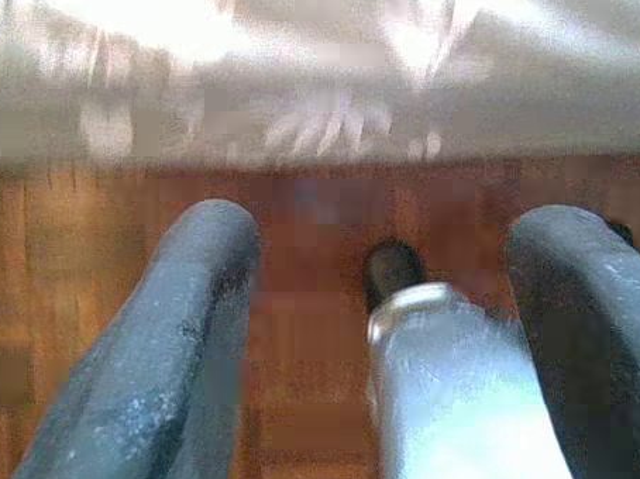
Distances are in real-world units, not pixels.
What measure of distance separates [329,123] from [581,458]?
0.722ft

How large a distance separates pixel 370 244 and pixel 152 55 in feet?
1.565

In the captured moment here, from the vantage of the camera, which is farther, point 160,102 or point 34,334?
point 34,334

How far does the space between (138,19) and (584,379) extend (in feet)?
0.645

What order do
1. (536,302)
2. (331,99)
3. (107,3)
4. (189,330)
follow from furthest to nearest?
(331,99) → (107,3) → (536,302) → (189,330)

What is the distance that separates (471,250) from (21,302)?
1.719 feet

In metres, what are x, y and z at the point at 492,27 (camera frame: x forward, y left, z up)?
(0.214, -0.067, 0.083)

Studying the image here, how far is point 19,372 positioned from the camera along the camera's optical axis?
675 mm

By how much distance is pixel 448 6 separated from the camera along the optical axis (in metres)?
0.208

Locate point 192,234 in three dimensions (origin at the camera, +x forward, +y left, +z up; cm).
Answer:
(8.6, 1.9, 0.1)

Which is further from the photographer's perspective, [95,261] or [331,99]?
[95,261]

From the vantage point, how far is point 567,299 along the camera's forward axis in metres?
0.080

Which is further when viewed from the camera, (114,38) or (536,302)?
(114,38)

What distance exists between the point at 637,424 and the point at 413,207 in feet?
1.966

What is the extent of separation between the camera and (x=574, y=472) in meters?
0.081

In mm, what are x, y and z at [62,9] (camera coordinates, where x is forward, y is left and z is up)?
(204, 94, 84)

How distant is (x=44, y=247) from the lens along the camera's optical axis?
2.160 ft

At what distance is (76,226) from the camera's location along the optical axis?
2.148 feet

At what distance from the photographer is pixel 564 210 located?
0.312 ft

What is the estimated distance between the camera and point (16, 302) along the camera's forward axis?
665 millimetres

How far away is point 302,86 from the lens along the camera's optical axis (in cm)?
23.3

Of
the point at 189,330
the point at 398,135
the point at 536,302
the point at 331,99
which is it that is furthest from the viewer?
the point at 398,135

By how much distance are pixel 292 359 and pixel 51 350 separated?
27.9 cm
